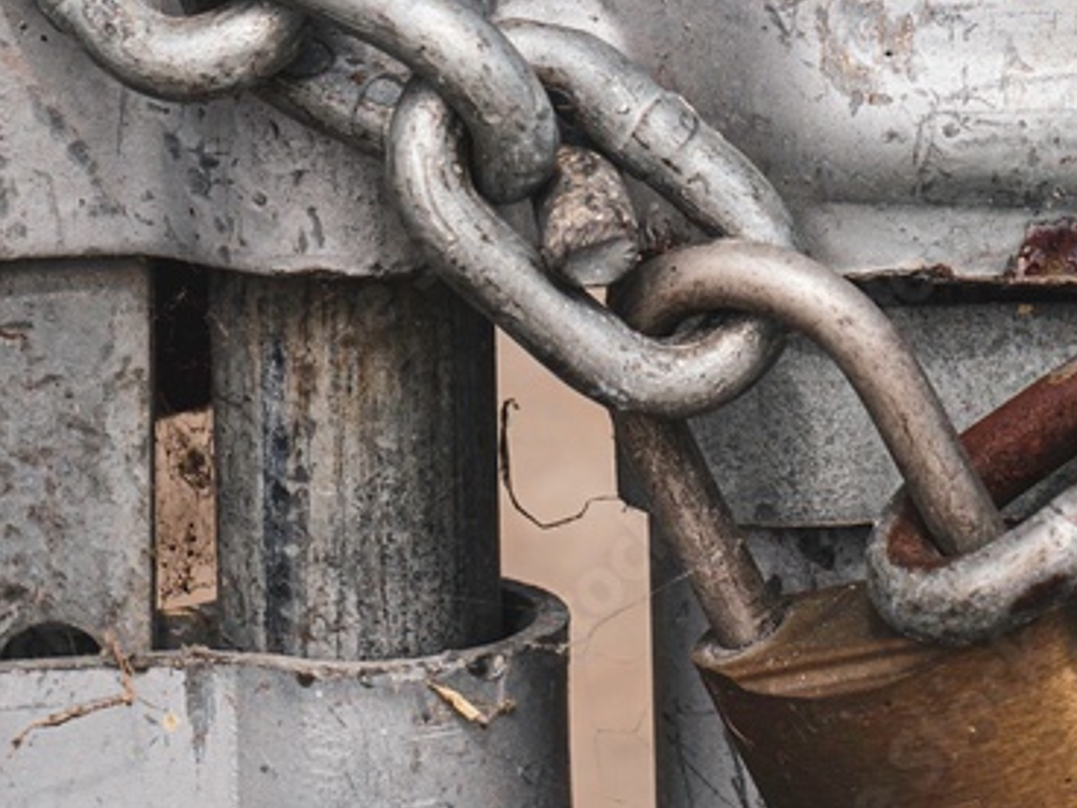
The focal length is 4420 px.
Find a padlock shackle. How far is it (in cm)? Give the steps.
Pixel: (847, 349)
Opposite edges: (692, 244), (999, 507)
Span in the image = √((999 - 692)² + (507 - 244)²) = 404 px
True span ≈ 4.4 cm
Distance = focal length · true span / span in the image = 4420 · 4.4 / 404 = 48.1 cm
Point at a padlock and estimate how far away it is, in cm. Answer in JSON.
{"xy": [929, 762], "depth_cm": 50.1}
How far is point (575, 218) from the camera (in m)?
0.493
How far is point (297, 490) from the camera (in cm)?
53.3
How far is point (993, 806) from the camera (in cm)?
50.4
